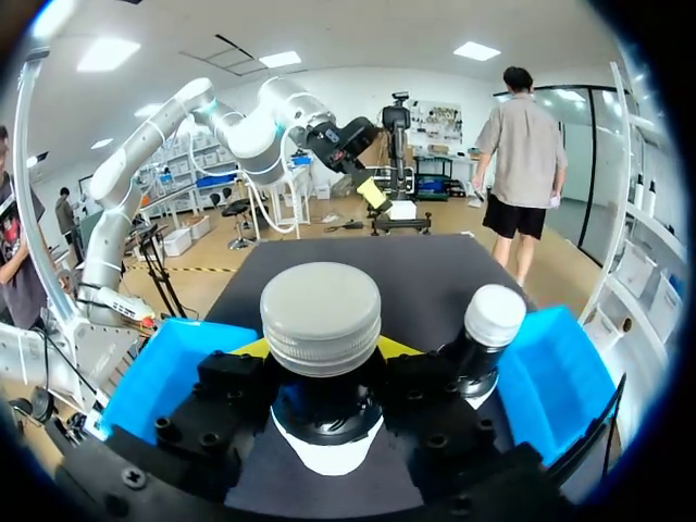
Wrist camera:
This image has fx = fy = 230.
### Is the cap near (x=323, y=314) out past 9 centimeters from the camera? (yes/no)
no

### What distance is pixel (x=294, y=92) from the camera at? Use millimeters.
about 376 millimeters

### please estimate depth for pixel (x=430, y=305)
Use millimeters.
about 401 millimeters

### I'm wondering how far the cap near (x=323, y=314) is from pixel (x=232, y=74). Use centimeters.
about 428.6 centimeters

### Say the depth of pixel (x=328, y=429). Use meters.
about 0.079 meters

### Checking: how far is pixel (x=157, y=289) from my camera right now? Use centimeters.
about 177.7 centimeters

